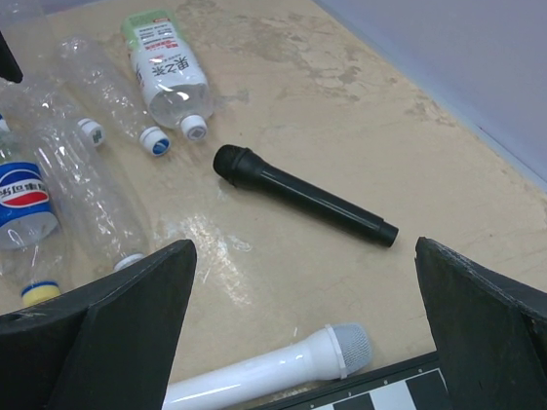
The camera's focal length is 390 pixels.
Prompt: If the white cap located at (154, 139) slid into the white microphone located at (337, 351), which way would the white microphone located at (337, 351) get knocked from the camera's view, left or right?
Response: right

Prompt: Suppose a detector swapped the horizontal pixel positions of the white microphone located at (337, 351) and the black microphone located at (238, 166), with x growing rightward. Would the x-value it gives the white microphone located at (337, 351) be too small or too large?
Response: too small

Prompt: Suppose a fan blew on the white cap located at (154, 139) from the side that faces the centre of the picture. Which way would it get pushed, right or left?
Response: left

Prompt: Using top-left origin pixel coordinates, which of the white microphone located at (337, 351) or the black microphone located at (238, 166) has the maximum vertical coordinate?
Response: the white microphone

